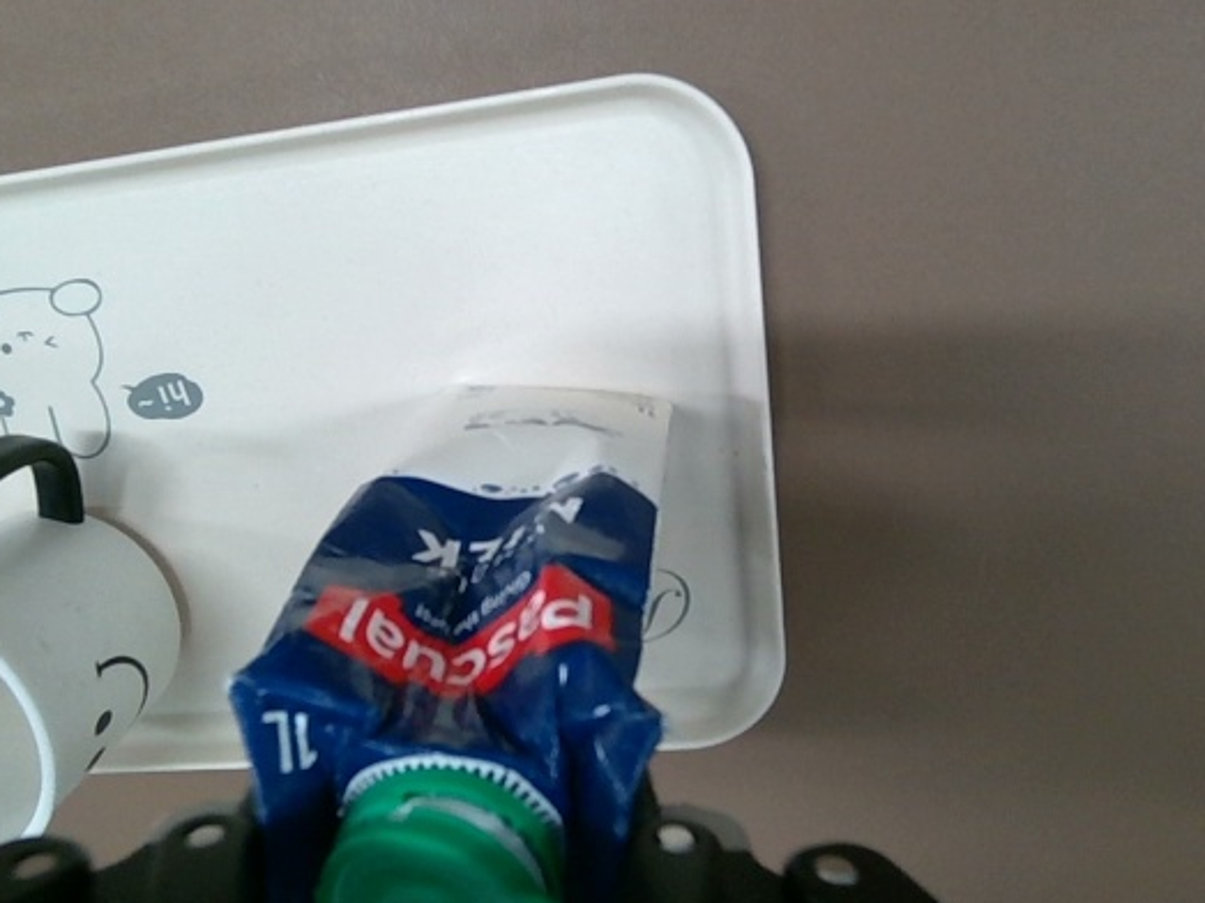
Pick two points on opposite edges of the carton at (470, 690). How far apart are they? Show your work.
Actual size ~ 5.3 cm
Edge pixels: (231, 685), (639, 694)
Size in the image = sqrt((639 - 231)**2 + (694 - 685)**2) = 408 px
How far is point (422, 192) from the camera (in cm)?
28.0
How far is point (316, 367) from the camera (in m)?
0.299
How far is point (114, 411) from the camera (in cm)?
31.3
